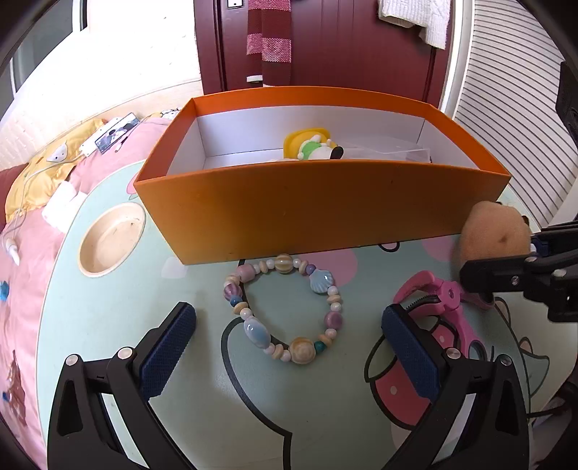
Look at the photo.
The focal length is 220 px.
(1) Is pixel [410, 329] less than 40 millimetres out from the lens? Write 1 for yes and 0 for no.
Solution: 0
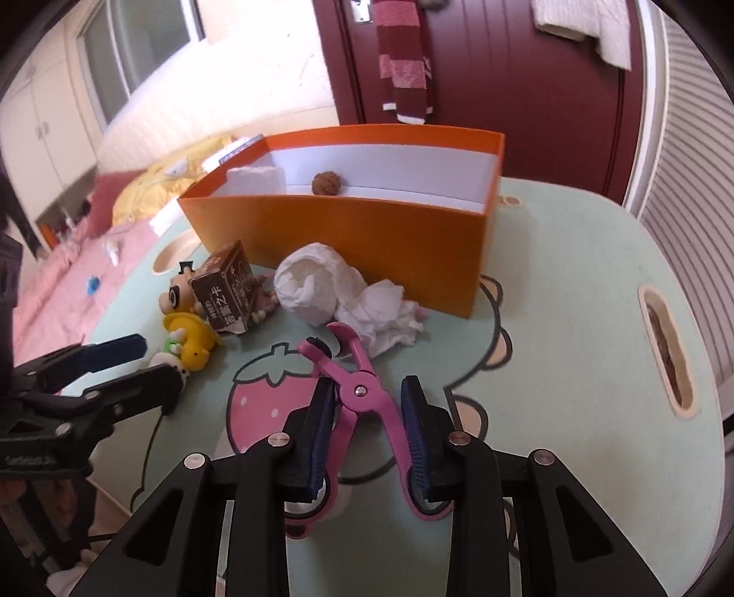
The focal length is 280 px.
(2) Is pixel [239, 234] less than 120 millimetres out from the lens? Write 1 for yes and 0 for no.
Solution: 0
